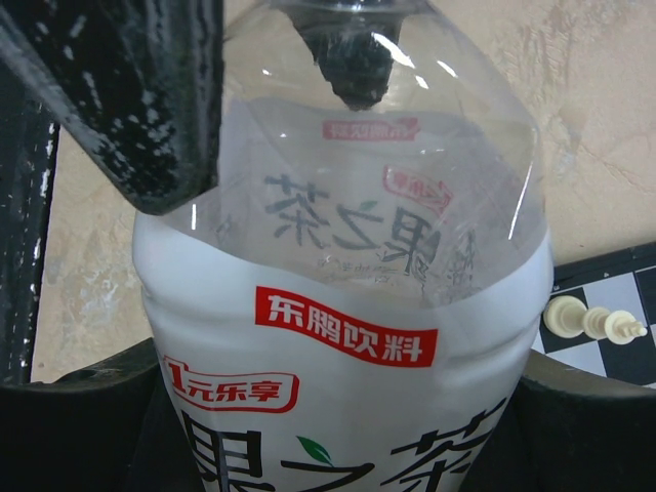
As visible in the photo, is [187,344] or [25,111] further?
[25,111]

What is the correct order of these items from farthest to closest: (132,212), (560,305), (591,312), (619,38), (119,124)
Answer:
1. (619,38)
2. (132,212)
3. (560,305)
4. (591,312)
5. (119,124)

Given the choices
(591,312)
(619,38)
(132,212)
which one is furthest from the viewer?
(619,38)

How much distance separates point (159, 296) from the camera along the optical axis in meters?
0.059

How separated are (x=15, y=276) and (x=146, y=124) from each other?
280 mm

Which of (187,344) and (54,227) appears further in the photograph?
(54,227)

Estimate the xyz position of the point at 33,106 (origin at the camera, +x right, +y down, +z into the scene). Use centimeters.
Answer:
(-19.8, -9.6, 26.1)

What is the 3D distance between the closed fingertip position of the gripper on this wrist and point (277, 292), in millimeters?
94

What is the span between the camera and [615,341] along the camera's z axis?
201mm

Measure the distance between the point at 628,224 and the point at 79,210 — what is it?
37.5 centimetres

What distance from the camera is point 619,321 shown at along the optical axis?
200 millimetres

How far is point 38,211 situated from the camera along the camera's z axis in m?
0.259

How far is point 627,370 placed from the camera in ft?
0.832

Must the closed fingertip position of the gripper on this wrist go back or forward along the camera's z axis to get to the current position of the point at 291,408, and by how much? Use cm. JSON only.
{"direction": "back", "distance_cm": 8.6}

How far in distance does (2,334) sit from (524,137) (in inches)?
14.50

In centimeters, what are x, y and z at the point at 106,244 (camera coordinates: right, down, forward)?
(-15.1, -0.5, 26.2)

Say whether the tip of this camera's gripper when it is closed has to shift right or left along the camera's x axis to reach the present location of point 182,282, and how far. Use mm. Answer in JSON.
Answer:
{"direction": "left", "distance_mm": 21}

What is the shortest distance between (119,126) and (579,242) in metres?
0.302

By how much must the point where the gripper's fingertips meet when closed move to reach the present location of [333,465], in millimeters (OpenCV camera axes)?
(1, 16, -85)

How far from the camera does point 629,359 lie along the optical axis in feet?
0.834

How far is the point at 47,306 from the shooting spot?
0.849 feet

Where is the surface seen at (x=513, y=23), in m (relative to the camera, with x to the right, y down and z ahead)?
(0.126, -0.163, 0.284)

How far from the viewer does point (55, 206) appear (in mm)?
262

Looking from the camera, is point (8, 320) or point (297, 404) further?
point (8, 320)

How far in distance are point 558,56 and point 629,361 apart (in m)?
0.213

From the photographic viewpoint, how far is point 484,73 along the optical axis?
11.07 inches

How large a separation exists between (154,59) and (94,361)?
0.273 metres
